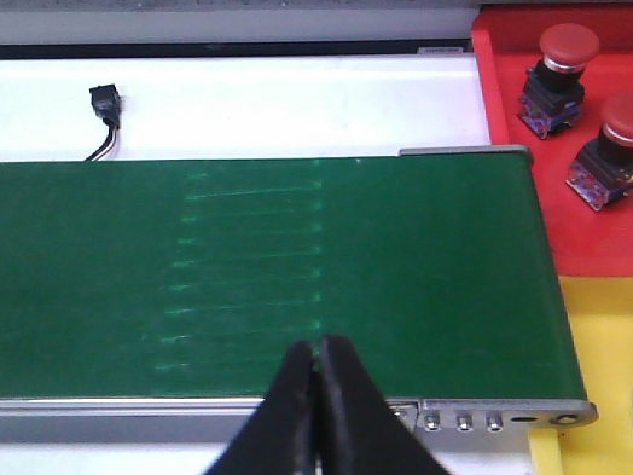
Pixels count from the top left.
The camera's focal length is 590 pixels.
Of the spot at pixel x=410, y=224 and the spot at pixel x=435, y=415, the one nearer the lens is the spot at pixel x=435, y=415.
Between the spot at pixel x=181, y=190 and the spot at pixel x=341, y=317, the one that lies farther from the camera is the spot at pixel x=181, y=190.
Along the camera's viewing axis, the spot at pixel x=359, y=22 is 49 cm out.
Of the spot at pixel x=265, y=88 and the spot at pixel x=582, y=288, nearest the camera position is the spot at pixel x=582, y=288.
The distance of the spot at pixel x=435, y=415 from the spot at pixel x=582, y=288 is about 14 cm.
